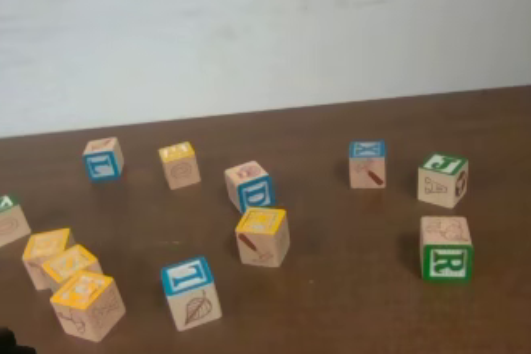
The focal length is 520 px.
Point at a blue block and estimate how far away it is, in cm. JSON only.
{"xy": [185, 284], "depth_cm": 32.8}
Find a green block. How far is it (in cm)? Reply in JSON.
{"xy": [446, 263], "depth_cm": 33.6}
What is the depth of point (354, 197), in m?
0.444
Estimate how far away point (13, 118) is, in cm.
65.0
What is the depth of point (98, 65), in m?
0.612
